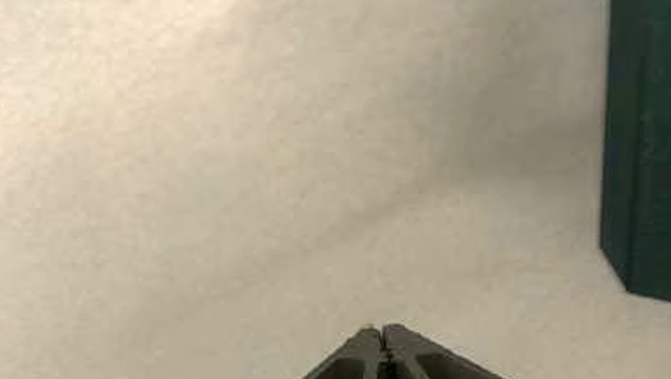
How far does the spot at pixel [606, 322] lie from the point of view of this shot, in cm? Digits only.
23.4
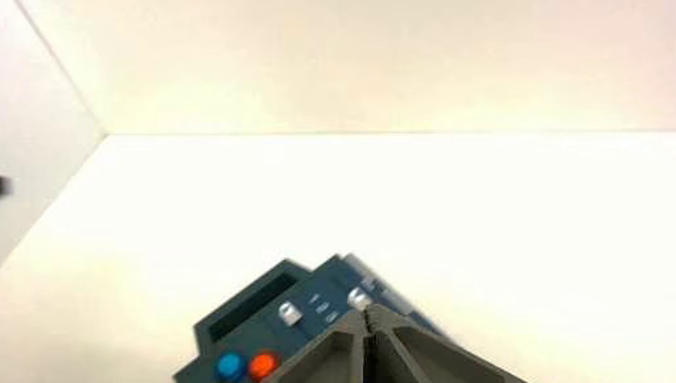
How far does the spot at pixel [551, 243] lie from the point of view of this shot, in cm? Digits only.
61.4
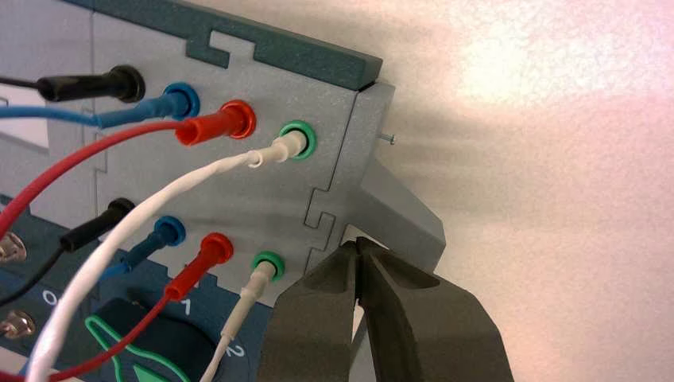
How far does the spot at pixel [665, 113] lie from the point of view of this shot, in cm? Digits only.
17.0
